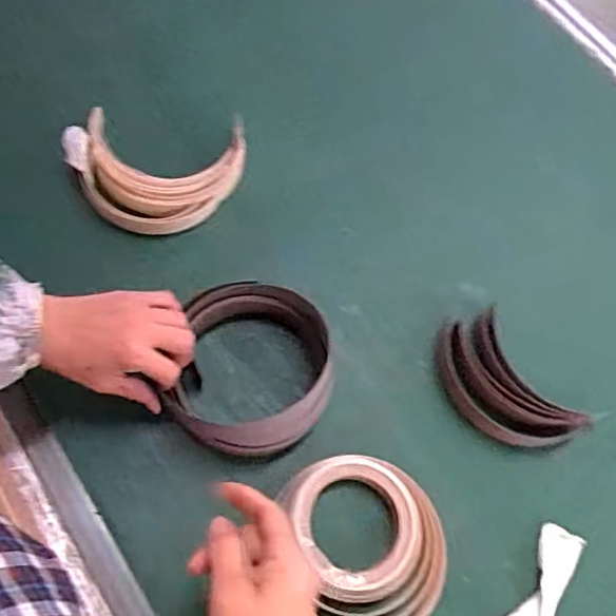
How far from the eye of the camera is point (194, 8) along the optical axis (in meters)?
0.879

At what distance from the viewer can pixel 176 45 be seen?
92.9 cm

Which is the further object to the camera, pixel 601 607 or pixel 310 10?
pixel 310 10

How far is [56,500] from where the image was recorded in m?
0.511

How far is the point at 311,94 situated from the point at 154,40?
254 millimetres

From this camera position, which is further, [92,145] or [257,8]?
[257,8]

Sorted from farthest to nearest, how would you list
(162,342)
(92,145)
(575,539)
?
(92,145), (575,539), (162,342)

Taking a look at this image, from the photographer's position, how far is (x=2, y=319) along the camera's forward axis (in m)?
0.422

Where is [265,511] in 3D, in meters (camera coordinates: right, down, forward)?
(-0.027, 0.129, 0.398)

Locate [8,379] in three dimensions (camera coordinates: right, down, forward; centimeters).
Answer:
(-21.2, 5.0, 44.3)

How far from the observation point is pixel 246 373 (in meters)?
0.583

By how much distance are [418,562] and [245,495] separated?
17.3 centimetres

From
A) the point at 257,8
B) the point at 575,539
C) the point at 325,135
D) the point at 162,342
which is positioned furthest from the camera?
the point at 325,135

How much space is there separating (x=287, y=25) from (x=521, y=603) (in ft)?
2.644

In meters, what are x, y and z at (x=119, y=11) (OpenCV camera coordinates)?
(-0.244, -0.384, 0.809)

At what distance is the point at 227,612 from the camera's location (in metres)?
0.352

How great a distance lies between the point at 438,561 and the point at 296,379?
7.78 inches

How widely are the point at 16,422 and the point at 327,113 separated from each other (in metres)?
0.714

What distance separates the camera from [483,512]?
549mm

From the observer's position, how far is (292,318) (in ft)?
1.910

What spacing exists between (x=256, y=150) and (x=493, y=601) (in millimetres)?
784

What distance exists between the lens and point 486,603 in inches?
20.36

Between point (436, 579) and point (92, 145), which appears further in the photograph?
point (92, 145)
